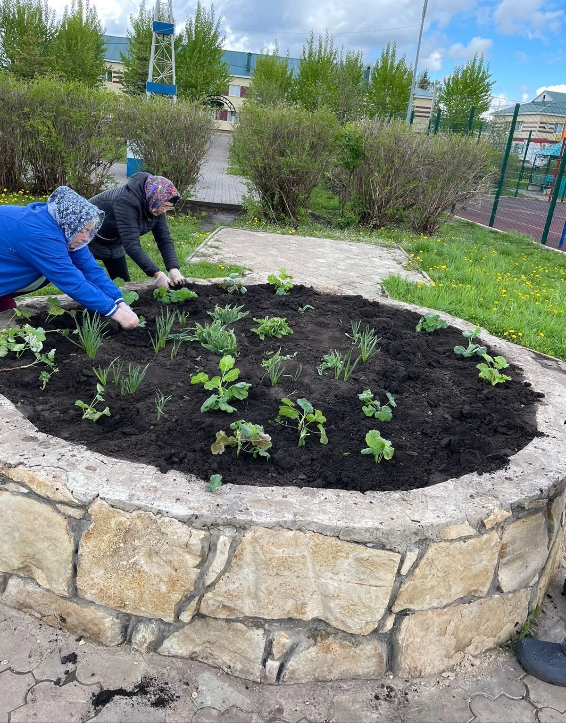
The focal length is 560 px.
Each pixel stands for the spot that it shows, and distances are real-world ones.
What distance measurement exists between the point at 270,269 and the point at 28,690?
5.68 m

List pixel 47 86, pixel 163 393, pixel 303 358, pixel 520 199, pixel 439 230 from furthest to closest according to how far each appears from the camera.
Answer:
pixel 520 199 → pixel 439 230 → pixel 47 86 → pixel 303 358 → pixel 163 393

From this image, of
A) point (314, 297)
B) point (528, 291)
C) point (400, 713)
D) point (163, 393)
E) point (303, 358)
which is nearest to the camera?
point (400, 713)

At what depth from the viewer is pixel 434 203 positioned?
35.2ft

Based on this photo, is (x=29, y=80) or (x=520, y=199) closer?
(x=29, y=80)

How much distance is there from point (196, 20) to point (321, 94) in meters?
8.97

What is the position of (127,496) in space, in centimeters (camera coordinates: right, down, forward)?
(-53, 46, 191)

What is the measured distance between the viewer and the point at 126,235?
414 cm

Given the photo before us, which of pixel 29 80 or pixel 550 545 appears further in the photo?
pixel 29 80

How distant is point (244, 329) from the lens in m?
3.77

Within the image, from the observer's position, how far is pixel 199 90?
99.0ft

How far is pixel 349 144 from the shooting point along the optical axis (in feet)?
33.9

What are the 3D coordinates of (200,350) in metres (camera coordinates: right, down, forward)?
(-0.49, -0.06, 3.34)

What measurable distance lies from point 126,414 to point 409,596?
1424 mm

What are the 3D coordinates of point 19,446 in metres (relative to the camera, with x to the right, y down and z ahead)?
(-1.00, 0.32, 2.15)

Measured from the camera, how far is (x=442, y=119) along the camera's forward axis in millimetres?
15750

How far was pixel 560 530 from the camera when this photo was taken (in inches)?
94.3

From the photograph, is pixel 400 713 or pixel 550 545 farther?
pixel 550 545

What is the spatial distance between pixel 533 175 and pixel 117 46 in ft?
160

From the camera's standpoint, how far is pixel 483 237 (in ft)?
38.3

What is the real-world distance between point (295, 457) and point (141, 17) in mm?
33778

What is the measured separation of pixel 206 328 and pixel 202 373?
0.63m

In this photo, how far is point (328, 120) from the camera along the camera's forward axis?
997 cm
